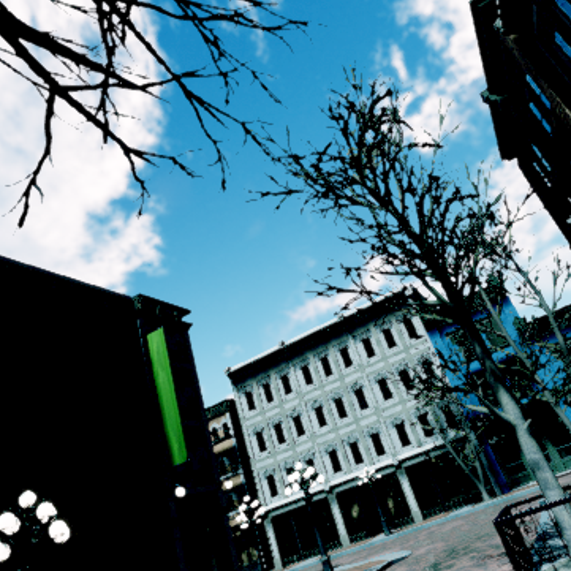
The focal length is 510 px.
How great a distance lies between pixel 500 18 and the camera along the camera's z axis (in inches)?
593

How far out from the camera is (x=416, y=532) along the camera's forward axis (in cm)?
2716

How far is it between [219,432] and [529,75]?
33.4 m

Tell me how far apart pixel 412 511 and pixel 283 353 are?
525 inches

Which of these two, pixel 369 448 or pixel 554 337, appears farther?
pixel 369 448

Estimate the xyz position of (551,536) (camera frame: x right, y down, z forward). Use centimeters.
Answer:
(599, 557, 1178)

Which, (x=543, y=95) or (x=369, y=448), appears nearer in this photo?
(x=543, y=95)

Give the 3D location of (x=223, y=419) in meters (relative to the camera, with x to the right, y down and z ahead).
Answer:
(-4.71, 10.24, 40.74)

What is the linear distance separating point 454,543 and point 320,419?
18.6 m

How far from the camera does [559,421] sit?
2904 centimetres

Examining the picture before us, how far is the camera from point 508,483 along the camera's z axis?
29.5 m

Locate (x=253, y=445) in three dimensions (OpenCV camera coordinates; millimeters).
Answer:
(-2202, 11365, 38049)

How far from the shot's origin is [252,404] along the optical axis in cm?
3890

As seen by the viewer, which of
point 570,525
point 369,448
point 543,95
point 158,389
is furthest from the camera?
point 369,448

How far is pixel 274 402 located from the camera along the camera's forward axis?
3801 cm

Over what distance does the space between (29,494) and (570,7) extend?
52.1 ft

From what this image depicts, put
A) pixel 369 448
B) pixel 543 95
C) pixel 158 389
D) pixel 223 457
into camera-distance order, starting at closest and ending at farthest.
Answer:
pixel 543 95 < pixel 158 389 < pixel 369 448 < pixel 223 457

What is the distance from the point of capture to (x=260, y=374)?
128 feet

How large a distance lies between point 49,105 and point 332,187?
953 cm

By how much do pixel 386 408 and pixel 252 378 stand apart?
10590mm

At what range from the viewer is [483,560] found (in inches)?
506

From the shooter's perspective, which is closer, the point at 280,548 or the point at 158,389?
the point at 158,389

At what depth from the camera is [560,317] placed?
98.1 feet
